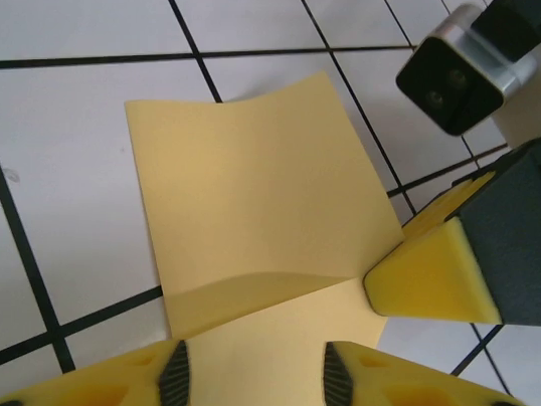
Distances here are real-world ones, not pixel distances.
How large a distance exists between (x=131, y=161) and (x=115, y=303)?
2.23 inches

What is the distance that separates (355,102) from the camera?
0.254 m

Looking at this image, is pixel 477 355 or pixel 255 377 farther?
pixel 477 355

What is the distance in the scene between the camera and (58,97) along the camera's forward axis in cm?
15.0

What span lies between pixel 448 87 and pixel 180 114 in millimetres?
117

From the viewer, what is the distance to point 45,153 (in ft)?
0.459

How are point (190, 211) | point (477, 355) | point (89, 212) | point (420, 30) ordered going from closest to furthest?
1. point (89, 212)
2. point (190, 211)
3. point (477, 355)
4. point (420, 30)

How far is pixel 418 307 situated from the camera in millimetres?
138

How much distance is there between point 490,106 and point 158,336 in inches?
6.24

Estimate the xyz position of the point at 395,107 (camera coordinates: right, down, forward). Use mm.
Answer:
(85, -65, 276)

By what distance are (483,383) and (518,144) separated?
0.131 m

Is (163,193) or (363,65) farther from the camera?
(363,65)

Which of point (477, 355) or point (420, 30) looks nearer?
point (477, 355)

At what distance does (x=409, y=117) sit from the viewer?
28.2 centimetres

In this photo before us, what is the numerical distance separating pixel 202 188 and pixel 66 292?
68 mm

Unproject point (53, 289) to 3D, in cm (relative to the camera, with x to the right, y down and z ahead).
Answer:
(-7.1, 2.8, 12.5)

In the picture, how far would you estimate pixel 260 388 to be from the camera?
0.148 metres

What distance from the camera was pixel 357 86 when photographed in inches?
10.27

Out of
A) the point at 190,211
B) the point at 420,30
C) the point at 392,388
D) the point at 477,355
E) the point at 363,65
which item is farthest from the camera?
the point at 420,30

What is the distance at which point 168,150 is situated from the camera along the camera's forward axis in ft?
0.551

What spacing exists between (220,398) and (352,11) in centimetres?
27.1

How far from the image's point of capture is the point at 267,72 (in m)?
0.220

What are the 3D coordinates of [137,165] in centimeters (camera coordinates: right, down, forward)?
(-5.4, -1.5, 15.7)
